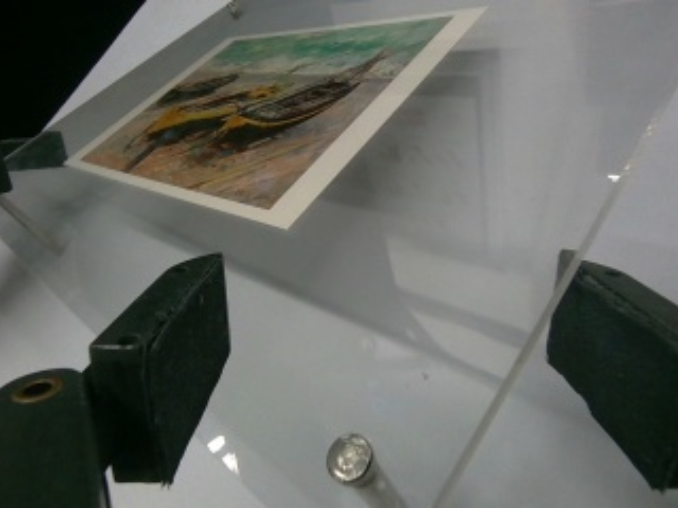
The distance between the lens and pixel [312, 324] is 17.6 cm.
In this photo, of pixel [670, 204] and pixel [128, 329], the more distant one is pixel [670, 204].
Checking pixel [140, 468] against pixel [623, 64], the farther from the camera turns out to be pixel [623, 64].
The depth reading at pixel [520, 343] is 13.2 cm.
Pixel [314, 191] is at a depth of 12.4 cm.
